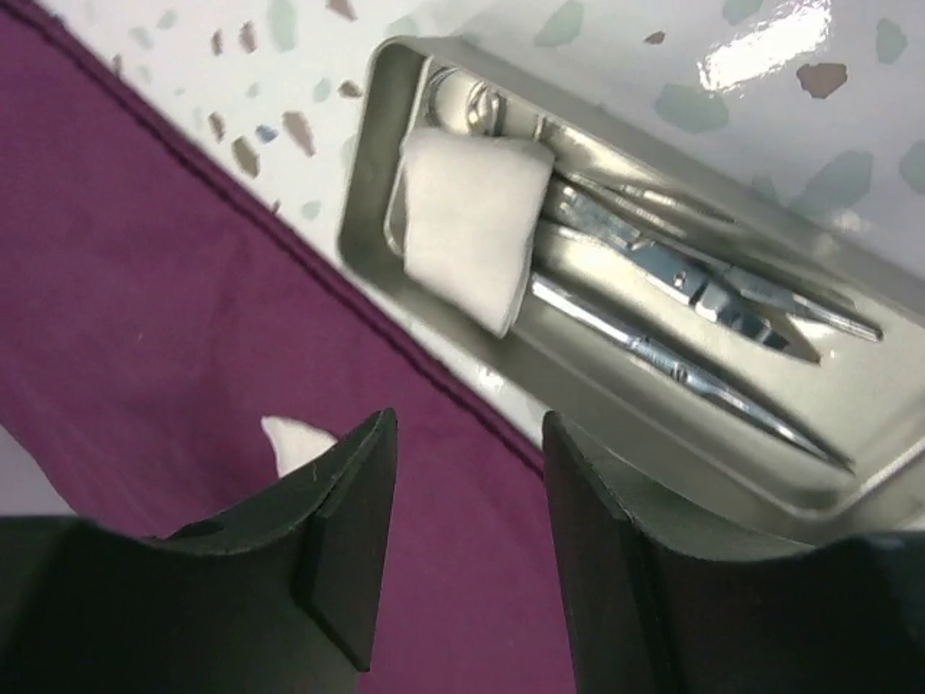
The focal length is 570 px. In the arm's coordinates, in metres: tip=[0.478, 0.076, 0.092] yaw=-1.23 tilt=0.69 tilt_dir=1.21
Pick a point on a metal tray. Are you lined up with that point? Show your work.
Metal tray: at (862, 398)
Spot straight below the gripper: (582, 327)
Error right in the image ≈ 0.089 m
Error up in the image ≈ -0.003 m
Image right, in the arm's axes = (cos(yaw), sin(yaw)) = (cos(-1.23), sin(-1.23)) = (0.334, -0.942)
Image up, in the arm's axes = (-sin(yaw), cos(yaw)) = (0.942, 0.334)
Move = error right · image right + error up · image up = 0.089 · (0.334, -0.942) + (-0.003) · (0.942, 0.334) = (0.027, -0.085) m
New position = tip + move = (0.478, 0.076) + (0.027, -0.085) = (0.505, -0.009) m
Length of the move = √(0.027² + (-0.085)²) = 0.089 m
Lined up (within 0.02 m)? 0.089 ≥ 0.02, so no
